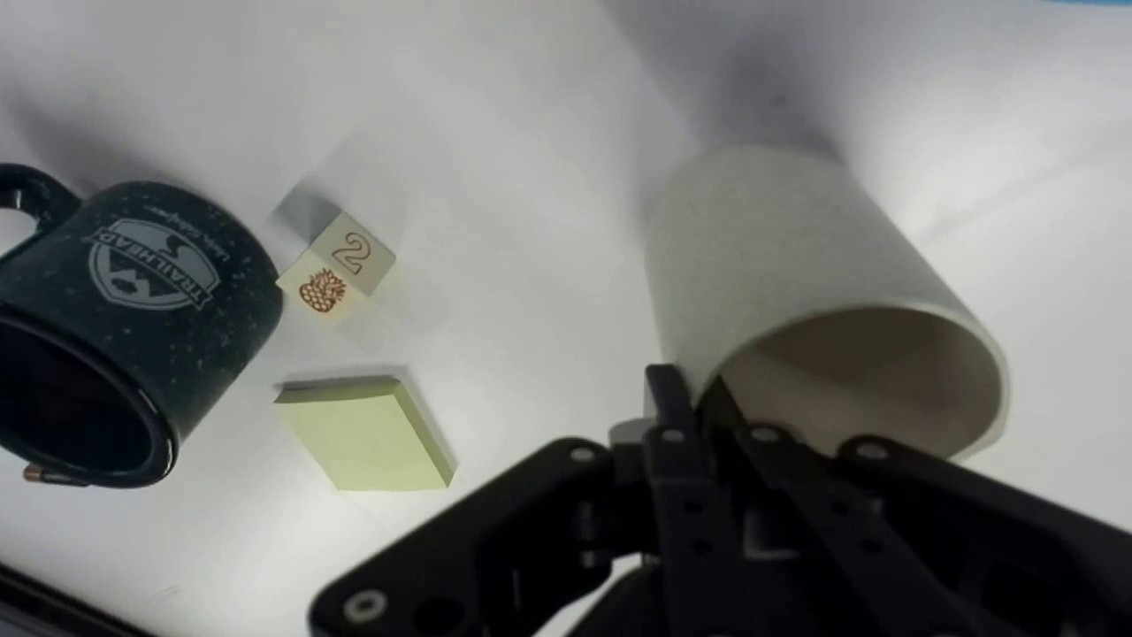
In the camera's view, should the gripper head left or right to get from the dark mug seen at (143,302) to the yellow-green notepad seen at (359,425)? right
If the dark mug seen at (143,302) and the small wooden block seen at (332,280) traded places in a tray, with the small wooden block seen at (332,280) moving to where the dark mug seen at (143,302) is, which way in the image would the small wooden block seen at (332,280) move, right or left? left
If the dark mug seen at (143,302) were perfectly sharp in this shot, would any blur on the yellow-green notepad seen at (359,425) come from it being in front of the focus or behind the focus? behind the focus
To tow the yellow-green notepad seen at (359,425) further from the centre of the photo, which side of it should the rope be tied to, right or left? left
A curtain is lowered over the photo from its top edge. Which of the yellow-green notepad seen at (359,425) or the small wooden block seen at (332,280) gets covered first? the small wooden block
